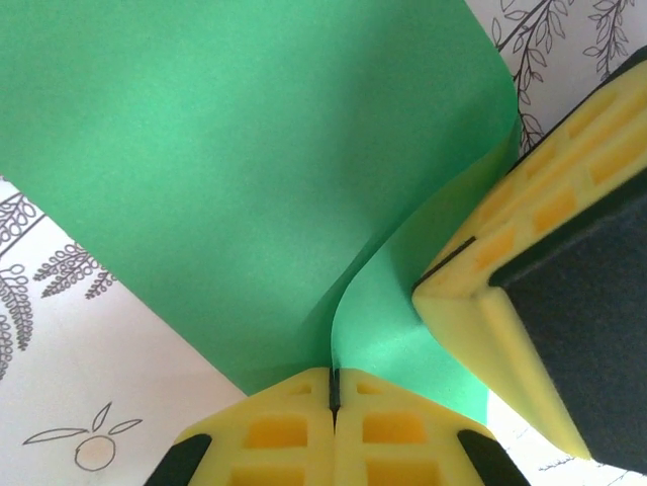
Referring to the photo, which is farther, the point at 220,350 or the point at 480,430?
the point at 220,350

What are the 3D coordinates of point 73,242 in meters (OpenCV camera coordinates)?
(-0.051, 0.000, 0.079)

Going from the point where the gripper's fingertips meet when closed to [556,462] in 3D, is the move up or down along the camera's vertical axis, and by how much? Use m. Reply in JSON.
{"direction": "down", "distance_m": 0.032}

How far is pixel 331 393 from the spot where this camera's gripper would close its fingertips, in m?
0.018

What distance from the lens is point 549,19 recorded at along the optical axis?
96mm

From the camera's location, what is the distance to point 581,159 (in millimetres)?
63

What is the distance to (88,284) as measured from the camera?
80 millimetres

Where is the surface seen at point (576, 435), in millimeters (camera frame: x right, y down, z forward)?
(39, 30, 61)

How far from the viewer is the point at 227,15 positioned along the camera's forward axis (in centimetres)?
7.9

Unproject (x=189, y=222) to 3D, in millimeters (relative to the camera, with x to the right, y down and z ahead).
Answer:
(-29, -4, 83)

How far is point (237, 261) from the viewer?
0.283 feet

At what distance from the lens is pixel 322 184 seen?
3.46 inches

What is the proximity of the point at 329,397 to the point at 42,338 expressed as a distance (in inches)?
2.35

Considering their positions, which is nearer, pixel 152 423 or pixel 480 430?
pixel 480 430

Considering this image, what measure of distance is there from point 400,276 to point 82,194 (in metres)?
0.071

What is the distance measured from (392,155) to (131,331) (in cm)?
6.9

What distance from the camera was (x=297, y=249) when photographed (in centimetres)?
8.9

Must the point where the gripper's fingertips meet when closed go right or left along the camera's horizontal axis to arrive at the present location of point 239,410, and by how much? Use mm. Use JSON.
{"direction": "left", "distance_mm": 18}

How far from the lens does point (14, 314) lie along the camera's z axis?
0.078 metres

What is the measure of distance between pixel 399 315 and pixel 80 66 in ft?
0.279

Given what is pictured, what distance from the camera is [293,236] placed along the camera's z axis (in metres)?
0.088

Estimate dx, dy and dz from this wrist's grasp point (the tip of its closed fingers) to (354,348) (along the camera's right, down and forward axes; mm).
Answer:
(5, -9, 0)

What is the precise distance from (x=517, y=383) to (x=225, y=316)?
5.9 cm

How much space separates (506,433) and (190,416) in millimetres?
87

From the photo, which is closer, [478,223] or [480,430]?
[480,430]
